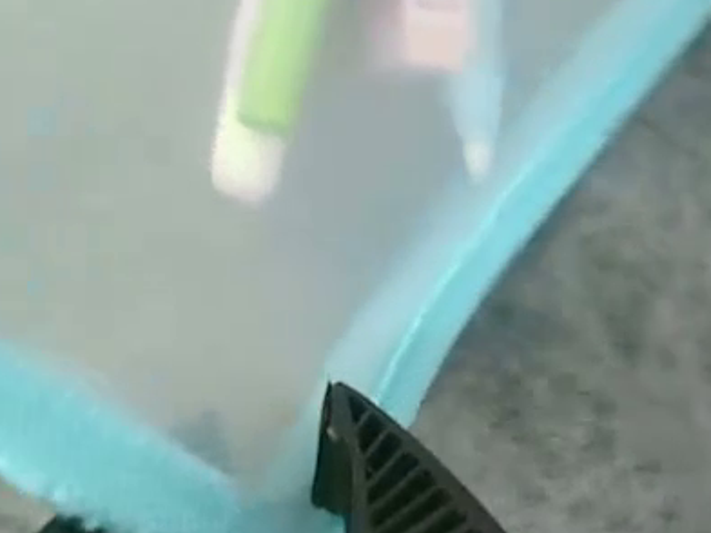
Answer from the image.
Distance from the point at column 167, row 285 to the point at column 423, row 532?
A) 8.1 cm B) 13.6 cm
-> A)
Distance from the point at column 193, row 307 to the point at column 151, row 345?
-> 1.1 cm
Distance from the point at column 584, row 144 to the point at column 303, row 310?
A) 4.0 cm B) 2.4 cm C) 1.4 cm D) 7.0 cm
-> D)
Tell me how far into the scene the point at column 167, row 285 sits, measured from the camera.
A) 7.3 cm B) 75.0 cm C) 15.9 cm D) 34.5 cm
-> C)
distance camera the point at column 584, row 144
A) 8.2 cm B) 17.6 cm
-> B)
